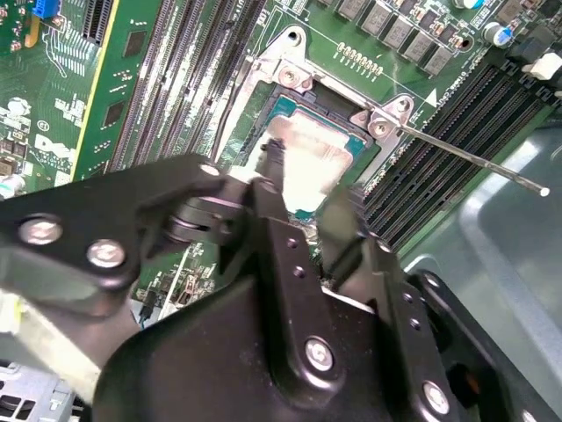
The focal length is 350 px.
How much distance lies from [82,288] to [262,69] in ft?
0.370

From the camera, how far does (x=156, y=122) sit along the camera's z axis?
155 mm

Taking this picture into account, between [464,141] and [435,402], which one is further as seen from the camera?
[464,141]

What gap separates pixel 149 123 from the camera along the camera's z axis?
15.5cm

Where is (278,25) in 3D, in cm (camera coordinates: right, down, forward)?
(0.0, -7.1, 13.4)

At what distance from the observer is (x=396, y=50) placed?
13.7 centimetres

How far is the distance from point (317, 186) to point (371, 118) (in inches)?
1.59

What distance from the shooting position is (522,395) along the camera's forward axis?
83mm

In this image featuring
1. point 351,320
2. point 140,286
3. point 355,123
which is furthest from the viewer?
point 140,286

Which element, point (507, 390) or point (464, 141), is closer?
point (507, 390)

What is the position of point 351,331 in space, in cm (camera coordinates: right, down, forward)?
(1.7, 2.9, 8.2)

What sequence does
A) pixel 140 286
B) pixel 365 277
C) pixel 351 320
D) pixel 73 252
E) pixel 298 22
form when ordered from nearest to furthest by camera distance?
pixel 73 252, pixel 351 320, pixel 365 277, pixel 298 22, pixel 140 286

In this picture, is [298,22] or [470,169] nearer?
[298,22]

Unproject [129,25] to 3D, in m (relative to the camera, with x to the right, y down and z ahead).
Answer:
(-0.049, -0.060, 0.114)

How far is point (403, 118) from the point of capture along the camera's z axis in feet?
0.513

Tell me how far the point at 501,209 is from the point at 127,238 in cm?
16.9

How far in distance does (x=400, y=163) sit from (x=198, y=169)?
0.106m

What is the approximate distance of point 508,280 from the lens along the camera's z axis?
148mm

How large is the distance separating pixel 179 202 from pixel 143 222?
0.015m

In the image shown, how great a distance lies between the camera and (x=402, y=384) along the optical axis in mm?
69

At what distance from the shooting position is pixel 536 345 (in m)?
0.128

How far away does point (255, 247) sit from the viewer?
0.093 m

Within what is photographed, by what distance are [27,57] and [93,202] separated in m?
0.110
